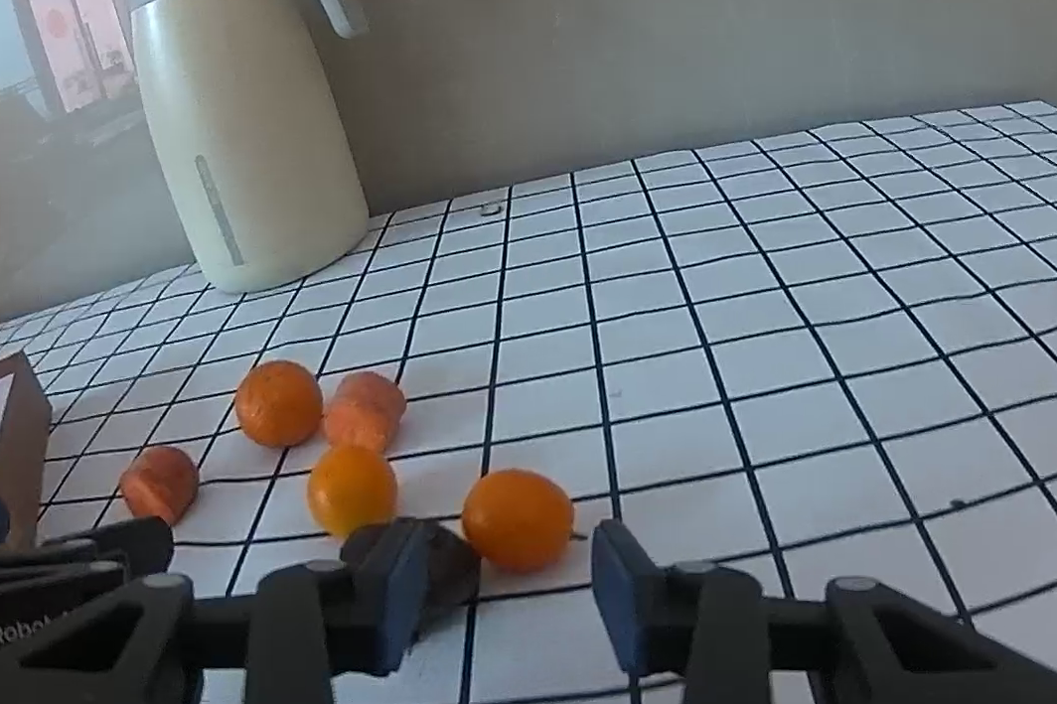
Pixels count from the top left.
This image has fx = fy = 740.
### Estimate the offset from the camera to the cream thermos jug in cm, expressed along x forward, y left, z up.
(42.8, 16.7, 15.2)

